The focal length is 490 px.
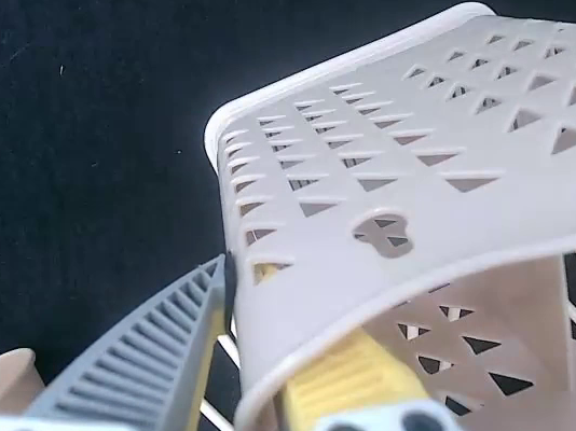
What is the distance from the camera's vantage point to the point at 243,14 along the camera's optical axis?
230 millimetres

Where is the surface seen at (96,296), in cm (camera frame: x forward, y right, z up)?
(25.2, -9.8, -4.1)

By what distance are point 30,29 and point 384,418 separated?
23.8cm

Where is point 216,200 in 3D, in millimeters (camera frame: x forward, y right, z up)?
(244, -36, 7)

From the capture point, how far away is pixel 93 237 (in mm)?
247

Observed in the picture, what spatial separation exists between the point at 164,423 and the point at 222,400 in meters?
0.193

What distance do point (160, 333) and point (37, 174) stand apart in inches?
6.99

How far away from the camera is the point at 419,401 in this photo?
82 mm

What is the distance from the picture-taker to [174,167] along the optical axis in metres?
0.242

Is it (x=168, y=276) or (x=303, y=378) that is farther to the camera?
(x=168, y=276)

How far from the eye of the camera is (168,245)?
0.814 feet

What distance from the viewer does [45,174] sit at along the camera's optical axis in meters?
0.242

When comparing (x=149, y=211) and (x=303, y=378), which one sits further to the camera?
(x=149, y=211)

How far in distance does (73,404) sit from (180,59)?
0.186 metres

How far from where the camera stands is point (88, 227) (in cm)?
24.6

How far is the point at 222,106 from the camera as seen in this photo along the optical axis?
236 mm

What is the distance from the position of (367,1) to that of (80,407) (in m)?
0.212

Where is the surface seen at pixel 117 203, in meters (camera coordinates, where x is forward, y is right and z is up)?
(0.244, -0.085, 0.006)

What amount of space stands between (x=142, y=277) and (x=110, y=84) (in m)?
0.097

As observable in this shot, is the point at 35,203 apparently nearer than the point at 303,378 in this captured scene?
No

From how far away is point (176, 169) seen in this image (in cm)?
24.2
